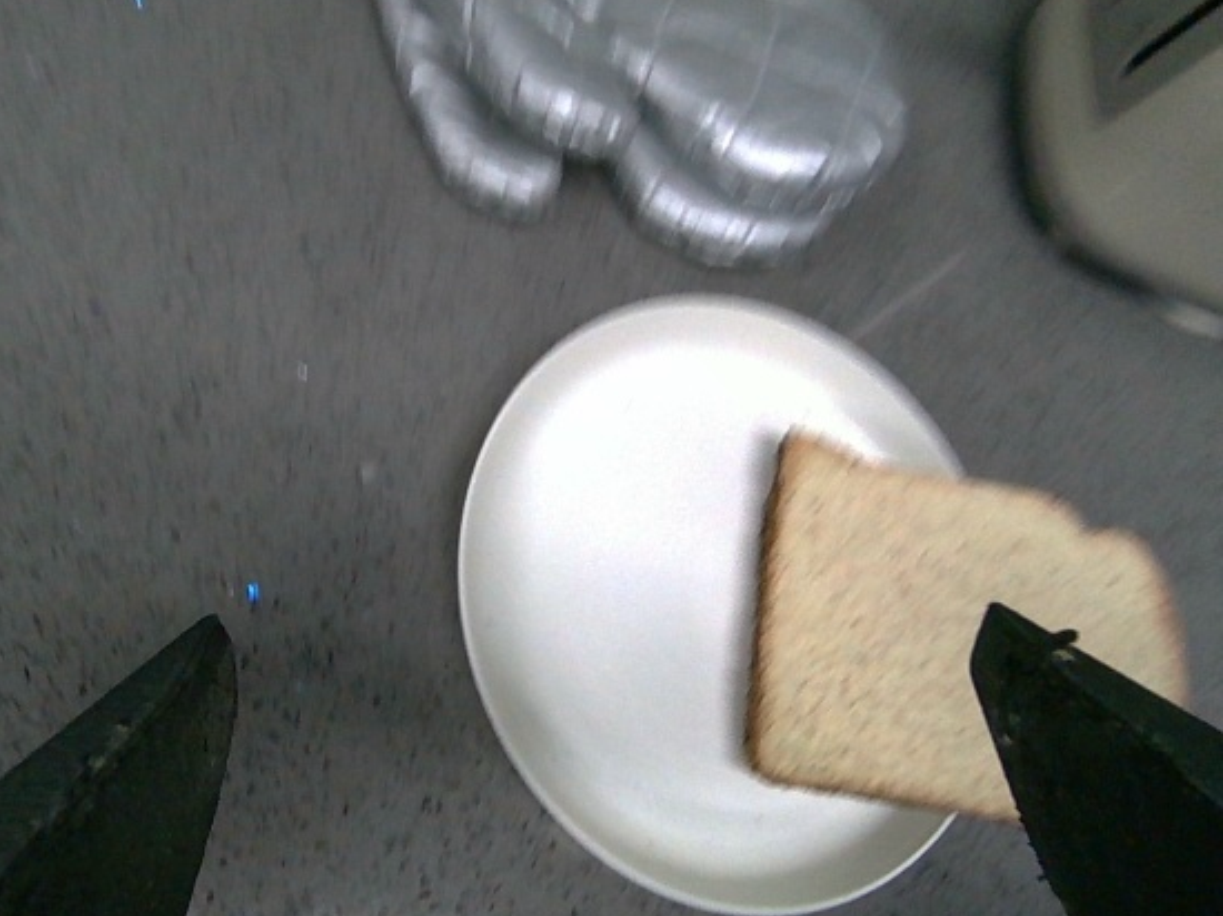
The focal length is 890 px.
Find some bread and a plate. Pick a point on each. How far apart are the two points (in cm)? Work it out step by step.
Bread: pixel (883, 561), depth ~ 28.7 cm
Plate: pixel (612, 516), depth ~ 28.4 cm
Difference in the image plane ~ 9.0 cm
Depth difference = 28.7 - 28.4 = 0.3 cm
Distance = sqrt(difference in the image plane**2 + depth difference**2) = sqrt(9.0**2 + 0.3**2) = 9.0 cm
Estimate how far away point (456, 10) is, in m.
0.281
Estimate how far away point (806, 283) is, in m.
0.343
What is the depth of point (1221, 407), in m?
0.390
